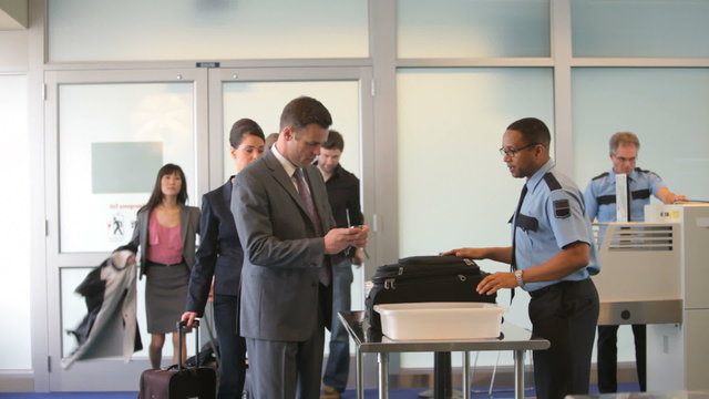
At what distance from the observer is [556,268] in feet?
8.67

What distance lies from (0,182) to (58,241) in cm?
62

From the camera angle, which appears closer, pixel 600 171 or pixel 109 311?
pixel 109 311

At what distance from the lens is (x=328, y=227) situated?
109 inches

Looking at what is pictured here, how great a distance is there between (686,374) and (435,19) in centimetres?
288

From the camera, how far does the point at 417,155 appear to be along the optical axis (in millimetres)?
5367

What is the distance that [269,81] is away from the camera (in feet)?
17.4

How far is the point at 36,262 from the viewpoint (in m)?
5.24

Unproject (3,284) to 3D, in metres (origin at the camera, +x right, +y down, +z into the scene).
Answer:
(-2.49, 0.60, 5.36)

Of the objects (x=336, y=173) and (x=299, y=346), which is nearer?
(x=299, y=346)

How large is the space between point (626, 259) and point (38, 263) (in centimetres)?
385

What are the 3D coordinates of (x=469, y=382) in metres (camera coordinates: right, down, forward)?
(0.45, 0.72, 2.94)

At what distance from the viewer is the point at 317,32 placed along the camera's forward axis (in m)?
5.34

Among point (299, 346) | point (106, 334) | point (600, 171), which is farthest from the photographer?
point (600, 171)

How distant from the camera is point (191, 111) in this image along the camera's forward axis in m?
5.32

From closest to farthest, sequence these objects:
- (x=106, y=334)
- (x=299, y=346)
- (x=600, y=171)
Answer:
(x=299, y=346) → (x=106, y=334) → (x=600, y=171)

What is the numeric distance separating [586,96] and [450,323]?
3.61m

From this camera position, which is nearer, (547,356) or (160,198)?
(547,356)

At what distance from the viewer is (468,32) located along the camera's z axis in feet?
17.7

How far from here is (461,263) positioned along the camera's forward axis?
2580 millimetres

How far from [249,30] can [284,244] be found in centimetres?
323

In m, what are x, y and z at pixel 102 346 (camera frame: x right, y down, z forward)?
(-1.54, 0.90, 4.60)

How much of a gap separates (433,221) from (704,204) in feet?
6.45
